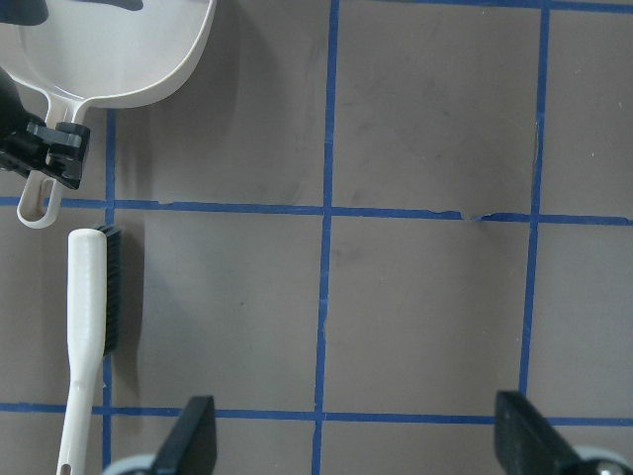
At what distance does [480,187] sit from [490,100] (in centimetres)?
9.7

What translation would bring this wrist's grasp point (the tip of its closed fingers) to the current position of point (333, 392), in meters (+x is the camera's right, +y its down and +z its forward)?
(0.002, 0.123, 0.369)

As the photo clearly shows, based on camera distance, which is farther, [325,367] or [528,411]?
[325,367]

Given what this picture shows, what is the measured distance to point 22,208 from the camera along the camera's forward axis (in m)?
0.41

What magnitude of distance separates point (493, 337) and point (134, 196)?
438mm

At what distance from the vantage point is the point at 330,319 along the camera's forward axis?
52.2cm

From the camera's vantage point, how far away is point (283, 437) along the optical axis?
531mm

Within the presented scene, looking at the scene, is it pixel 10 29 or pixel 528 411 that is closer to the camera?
pixel 528 411

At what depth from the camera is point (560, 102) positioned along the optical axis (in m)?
0.51

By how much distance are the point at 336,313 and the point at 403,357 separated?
93 mm

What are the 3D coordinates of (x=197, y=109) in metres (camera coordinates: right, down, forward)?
(-0.138, -0.138, 0.504)

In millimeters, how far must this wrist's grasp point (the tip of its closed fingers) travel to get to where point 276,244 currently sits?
365

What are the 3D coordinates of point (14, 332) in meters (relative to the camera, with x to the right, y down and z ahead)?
(-0.351, 0.113, 0.519)

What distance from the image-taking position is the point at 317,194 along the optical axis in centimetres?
51.3

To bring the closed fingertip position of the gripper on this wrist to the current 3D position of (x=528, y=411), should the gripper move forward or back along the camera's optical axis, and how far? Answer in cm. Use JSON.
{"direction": "back", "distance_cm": 3.0}

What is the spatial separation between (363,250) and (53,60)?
0.40m

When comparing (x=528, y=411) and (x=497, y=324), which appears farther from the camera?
(x=497, y=324)

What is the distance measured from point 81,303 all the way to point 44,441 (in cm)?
19.8

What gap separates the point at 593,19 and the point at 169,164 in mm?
498

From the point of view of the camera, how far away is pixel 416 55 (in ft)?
1.65

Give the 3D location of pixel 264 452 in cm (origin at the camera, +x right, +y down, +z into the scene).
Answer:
(-6.7, 25.4, 53.2)

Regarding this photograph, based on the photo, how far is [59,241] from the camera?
513mm

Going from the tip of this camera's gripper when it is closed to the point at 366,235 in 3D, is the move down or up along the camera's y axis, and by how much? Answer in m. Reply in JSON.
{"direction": "up", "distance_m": 0.059}

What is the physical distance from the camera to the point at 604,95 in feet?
1.67

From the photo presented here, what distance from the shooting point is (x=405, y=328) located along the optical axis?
525 millimetres

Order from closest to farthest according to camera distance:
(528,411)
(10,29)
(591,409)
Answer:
(528,411), (10,29), (591,409)

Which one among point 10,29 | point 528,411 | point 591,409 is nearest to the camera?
point 528,411
